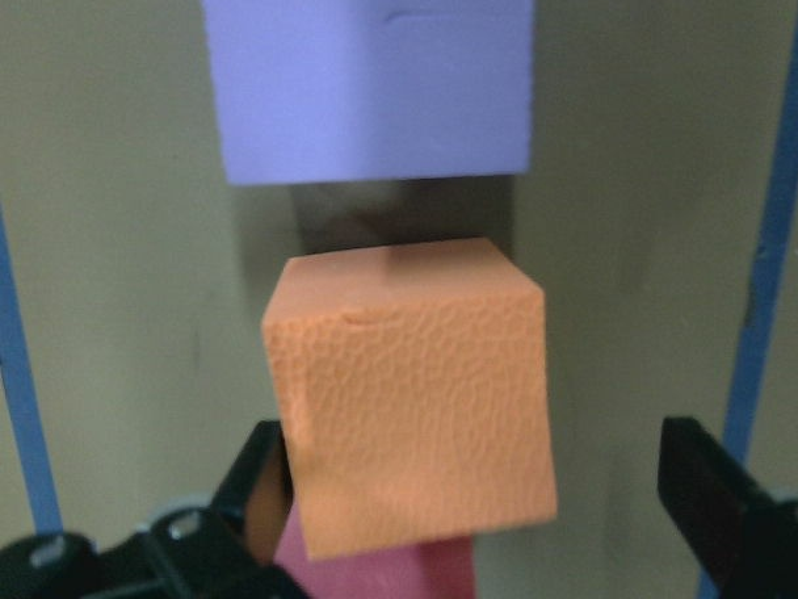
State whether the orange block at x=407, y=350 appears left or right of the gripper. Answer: left
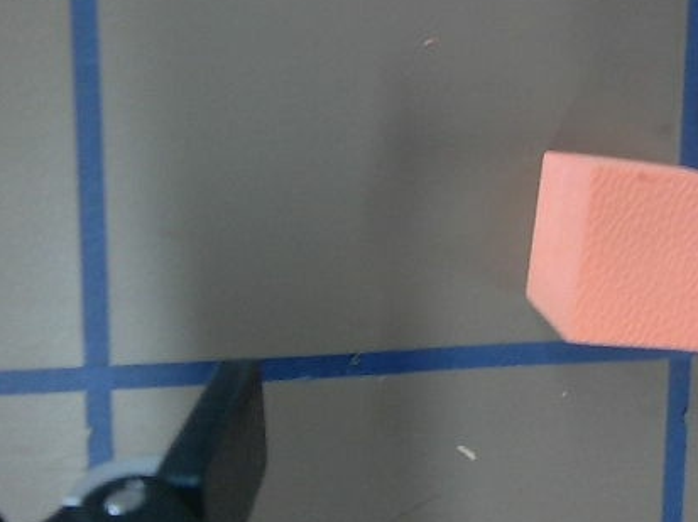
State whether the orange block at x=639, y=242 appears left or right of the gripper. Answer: right
